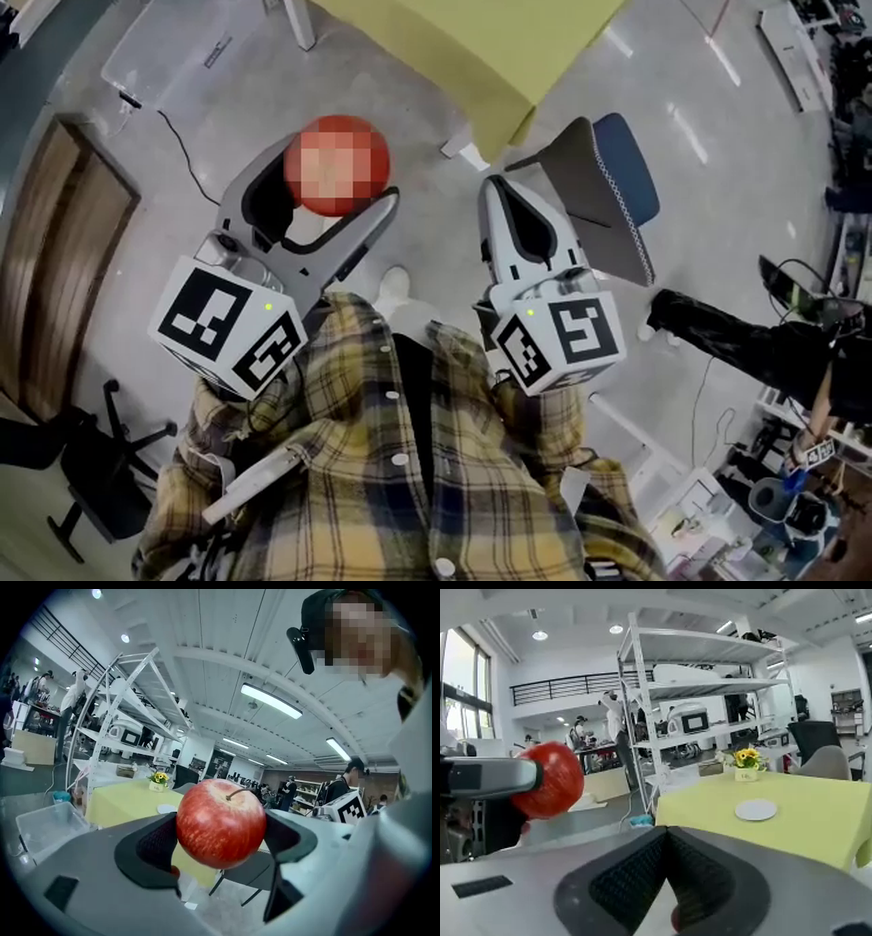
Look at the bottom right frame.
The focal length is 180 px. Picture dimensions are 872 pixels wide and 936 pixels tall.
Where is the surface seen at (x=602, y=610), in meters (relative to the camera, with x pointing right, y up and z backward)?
(-1.797, 4.746, -4.316)

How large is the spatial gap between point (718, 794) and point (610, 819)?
1.461 m

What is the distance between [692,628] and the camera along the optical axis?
5088mm

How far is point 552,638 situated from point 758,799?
25.935 ft

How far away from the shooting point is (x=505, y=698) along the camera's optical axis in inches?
194.06

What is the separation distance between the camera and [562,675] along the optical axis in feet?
19.220

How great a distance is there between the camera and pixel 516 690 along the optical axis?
5.435 meters

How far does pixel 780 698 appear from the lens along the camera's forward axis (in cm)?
468.4

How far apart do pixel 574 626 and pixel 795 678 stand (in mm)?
7971

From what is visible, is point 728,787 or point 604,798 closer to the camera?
point 728,787

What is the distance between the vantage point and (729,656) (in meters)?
1.856

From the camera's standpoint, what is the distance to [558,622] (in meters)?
4.437

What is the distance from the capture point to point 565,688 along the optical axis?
19.777 feet

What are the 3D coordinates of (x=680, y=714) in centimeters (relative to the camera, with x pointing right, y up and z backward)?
(20.0, 39.4, -138.5)

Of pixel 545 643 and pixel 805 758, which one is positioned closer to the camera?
pixel 805 758

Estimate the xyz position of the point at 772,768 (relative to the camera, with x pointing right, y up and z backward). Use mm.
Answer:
(1806, -137, -2431)

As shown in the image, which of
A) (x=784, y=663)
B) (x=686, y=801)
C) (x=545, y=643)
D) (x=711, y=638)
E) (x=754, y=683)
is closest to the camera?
(x=686, y=801)

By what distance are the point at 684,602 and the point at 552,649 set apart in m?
6.188

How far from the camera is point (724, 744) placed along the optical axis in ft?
14.237

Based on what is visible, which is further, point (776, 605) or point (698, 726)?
point (776, 605)

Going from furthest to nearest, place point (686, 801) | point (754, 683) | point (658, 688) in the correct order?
point (754, 683), point (658, 688), point (686, 801)

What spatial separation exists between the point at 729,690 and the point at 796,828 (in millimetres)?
1850

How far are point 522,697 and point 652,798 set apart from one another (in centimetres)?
703.0
